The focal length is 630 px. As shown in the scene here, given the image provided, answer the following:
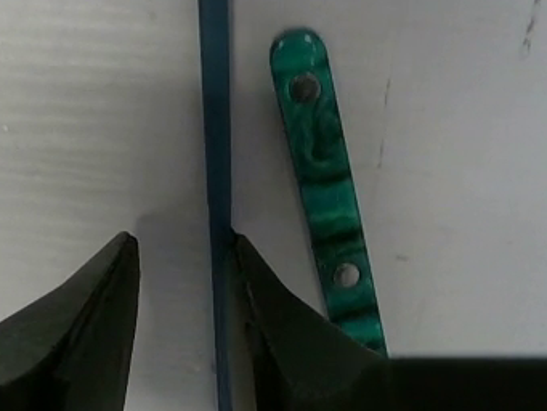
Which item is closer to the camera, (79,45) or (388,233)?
(79,45)

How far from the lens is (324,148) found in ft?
0.460

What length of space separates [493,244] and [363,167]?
4.0 centimetres

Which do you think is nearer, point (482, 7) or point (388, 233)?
point (482, 7)

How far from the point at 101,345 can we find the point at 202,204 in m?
0.058

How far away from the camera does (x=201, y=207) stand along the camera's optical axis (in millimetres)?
151

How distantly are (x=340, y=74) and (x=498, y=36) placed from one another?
0.034m

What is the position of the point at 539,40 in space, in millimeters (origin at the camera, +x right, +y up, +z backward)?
(56, 35, -138)

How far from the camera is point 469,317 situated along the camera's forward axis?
171 millimetres

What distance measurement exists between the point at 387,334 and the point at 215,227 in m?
0.056

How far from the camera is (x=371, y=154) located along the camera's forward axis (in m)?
0.148

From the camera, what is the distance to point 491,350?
0.580 ft

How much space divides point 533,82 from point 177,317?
10.2cm

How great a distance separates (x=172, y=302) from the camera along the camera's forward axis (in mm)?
163

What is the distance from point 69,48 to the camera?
13.1cm

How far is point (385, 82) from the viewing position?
14.0 cm

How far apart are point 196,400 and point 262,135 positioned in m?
0.082

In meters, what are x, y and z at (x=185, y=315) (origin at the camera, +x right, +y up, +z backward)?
(-0.023, -0.029, -0.165)

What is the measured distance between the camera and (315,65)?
133mm

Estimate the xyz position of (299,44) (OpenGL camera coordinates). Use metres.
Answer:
(0.005, 0.034, -0.131)

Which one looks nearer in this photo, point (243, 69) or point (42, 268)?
point (243, 69)
